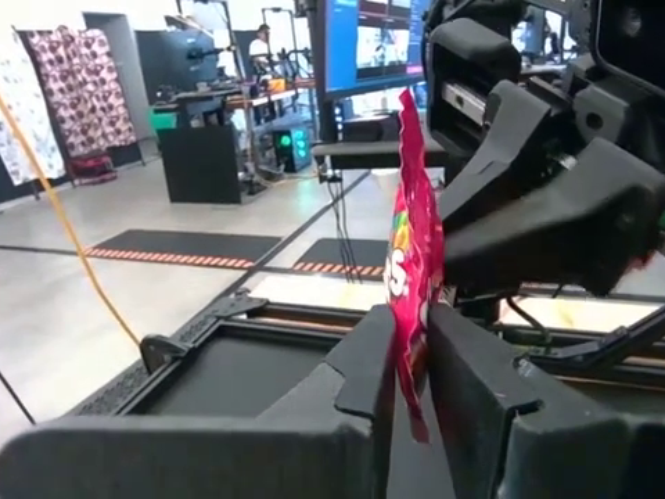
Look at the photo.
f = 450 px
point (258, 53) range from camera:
503 cm
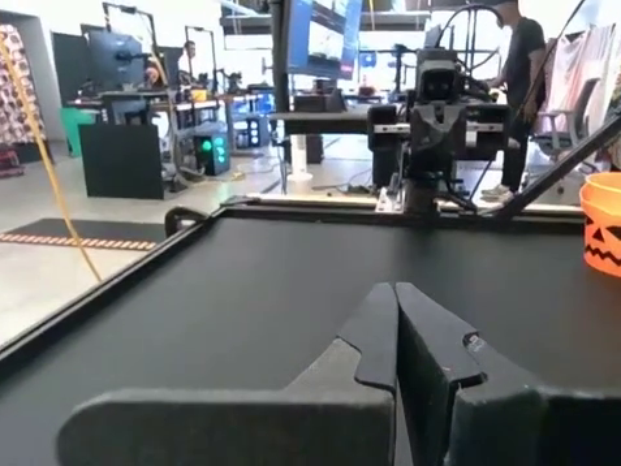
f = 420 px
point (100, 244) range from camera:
332 cm
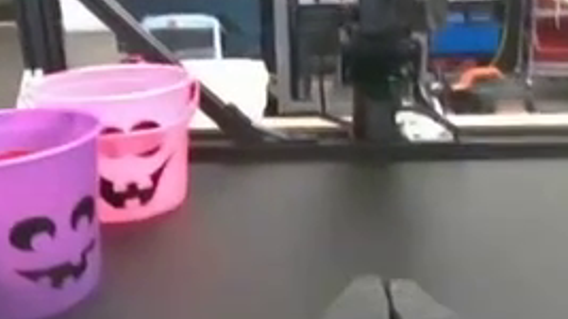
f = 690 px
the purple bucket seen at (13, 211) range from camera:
43 cm
